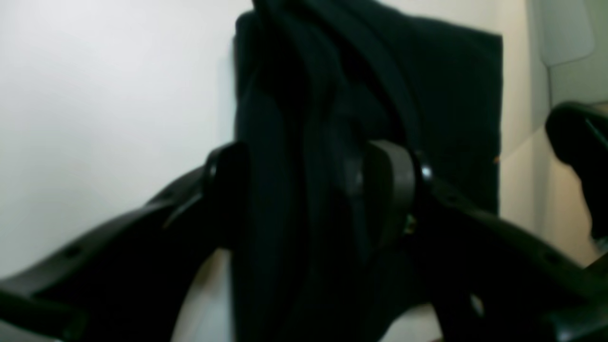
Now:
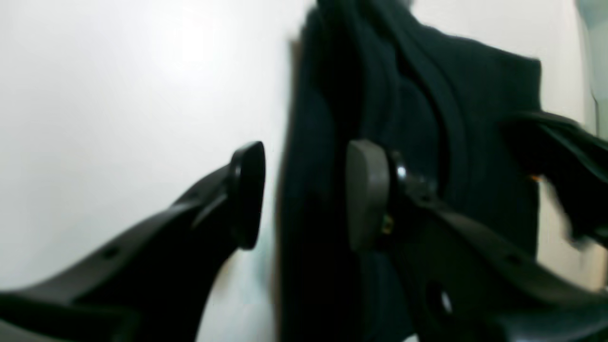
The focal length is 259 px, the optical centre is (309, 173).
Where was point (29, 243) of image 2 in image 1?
out of view
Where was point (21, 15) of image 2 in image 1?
out of view
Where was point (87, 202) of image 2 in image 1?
out of view
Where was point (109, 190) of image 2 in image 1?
out of view
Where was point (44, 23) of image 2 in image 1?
out of view
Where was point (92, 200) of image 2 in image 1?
out of view
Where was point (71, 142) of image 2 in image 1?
out of view
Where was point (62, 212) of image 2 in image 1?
out of view
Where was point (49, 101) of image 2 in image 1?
out of view
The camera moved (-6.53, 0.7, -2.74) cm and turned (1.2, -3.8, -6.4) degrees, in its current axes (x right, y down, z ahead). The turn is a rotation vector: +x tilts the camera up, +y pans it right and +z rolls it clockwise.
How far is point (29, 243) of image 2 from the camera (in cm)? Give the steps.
In image 1: out of view, so can't triangulate
Depth ≈ 9.3 cm
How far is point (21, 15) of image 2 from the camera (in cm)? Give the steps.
In image 1: out of view, so can't triangulate
Depth ≈ 9.2 cm
